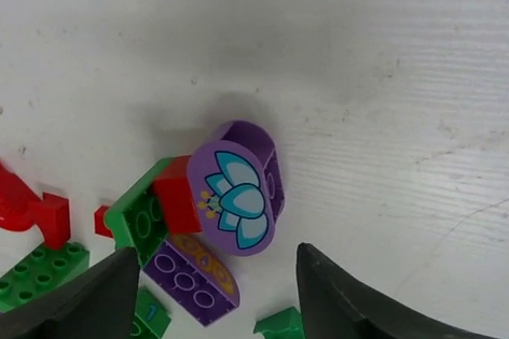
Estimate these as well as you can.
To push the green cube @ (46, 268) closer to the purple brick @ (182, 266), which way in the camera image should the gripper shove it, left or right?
Right
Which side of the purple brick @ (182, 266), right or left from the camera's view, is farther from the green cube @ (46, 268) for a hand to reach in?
Right
